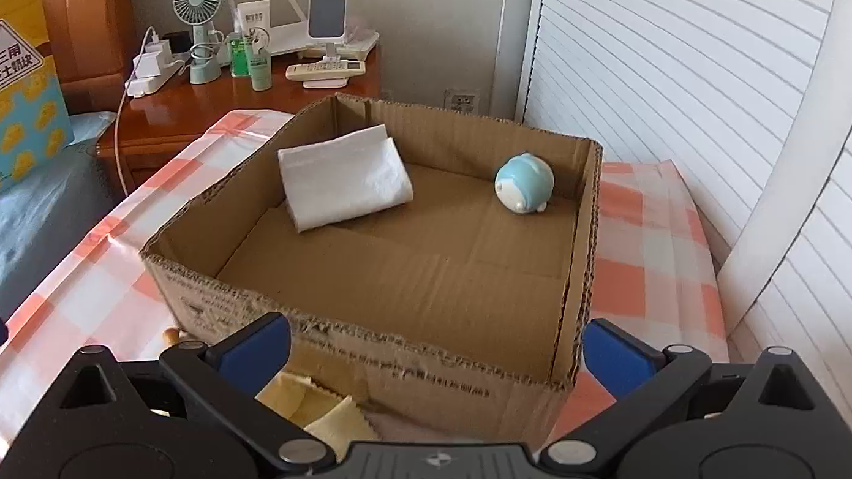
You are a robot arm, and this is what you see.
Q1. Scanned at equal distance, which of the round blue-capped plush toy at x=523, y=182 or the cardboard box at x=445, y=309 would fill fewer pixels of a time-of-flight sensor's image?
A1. the round blue-capped plush toy

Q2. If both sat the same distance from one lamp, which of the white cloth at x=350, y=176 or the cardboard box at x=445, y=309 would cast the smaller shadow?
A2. the white cloth

